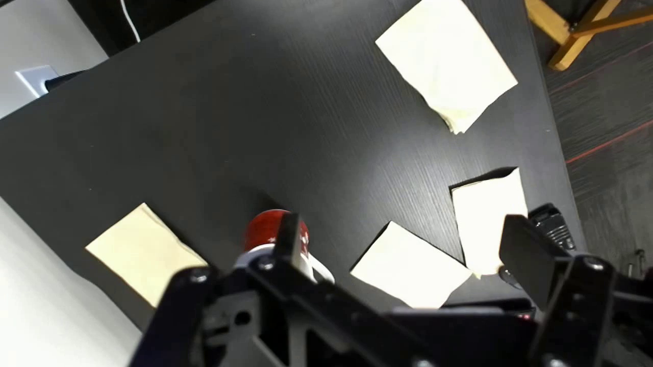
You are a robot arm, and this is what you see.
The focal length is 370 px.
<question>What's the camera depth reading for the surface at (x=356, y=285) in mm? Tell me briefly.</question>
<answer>About 593 mm from the camera.</answer>
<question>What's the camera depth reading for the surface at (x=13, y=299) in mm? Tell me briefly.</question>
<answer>About 553 mm from the camera.</answer>
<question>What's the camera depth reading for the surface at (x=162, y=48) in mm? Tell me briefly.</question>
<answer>About 431 mm from the camera.</answer>
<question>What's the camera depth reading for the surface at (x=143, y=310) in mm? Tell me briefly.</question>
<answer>About 563 mm from the camera.</answer>
